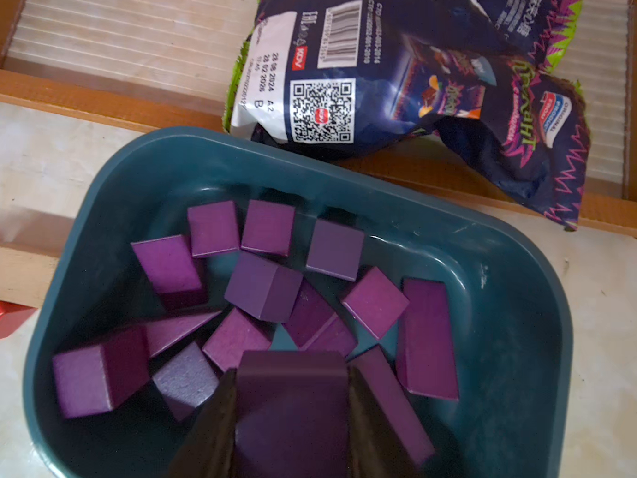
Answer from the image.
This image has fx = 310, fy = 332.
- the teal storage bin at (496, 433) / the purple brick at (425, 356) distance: 2 inches
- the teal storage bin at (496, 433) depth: 7 inches
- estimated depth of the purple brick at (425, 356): 7 inches
